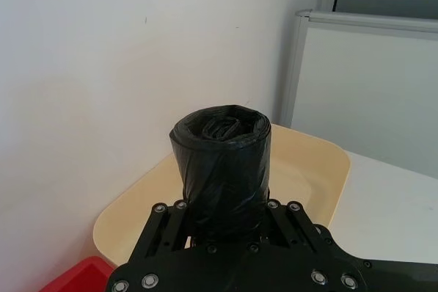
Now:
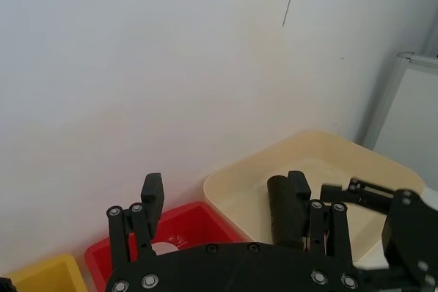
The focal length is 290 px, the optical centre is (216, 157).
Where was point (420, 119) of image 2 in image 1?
[330, 80]
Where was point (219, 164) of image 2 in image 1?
[112, 192]
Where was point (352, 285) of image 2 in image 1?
on the gripper
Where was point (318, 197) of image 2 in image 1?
hidden
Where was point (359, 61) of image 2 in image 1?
[258, 27]
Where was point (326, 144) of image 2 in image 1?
hidden
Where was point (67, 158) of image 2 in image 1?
out of view
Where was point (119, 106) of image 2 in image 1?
out of view
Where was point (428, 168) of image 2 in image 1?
[347, 128]
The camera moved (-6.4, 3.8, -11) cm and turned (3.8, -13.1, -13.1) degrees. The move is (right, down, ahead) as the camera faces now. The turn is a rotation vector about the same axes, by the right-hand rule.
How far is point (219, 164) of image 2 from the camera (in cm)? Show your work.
Match in image 1: (112, 192)
Lens distortion: small
With the camera's turn undone = (112, 192) rotated by (-3.8, 13.1, 13.1) degrees = (174, 193)
Shift in x = 174 - 219 = -45 px
Pixels from centre = 174 - 216 = -42 px
Depth = (focal length * move right - pixels from centre * move ahead) / shift = (290 * (-6.4) - (-42) * (-11)) / (-45) = (-1856 - 462) / (-45) = -2318 / (-45) = 51.5 cm
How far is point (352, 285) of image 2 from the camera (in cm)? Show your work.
Match in image 1: it moves with the camera, so can't triangulate
Estimated depth ≈ 10.2 cm
